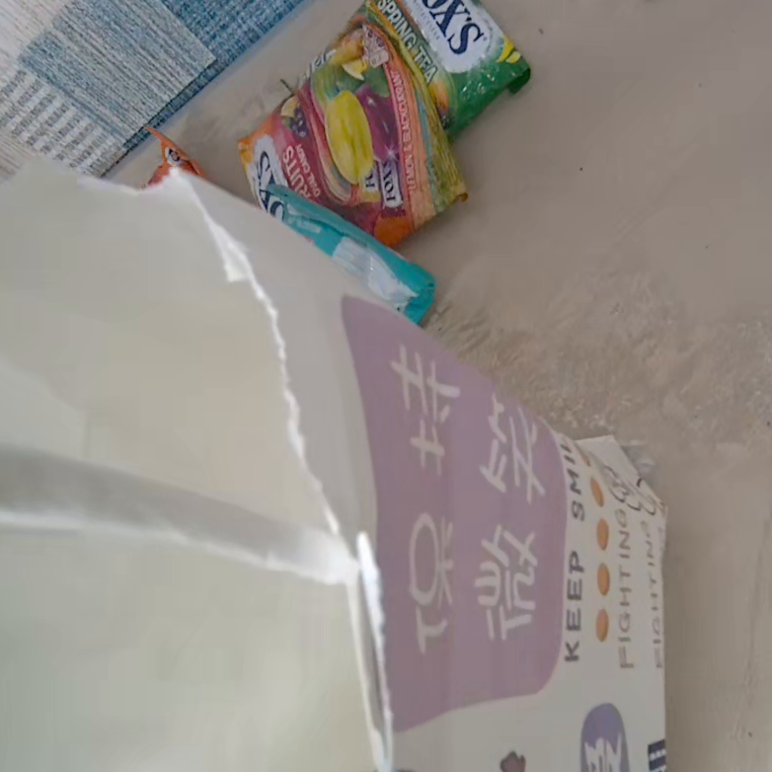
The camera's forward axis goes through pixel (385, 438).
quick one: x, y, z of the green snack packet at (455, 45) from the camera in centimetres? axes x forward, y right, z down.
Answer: [40.9, 4.5, -22.8]
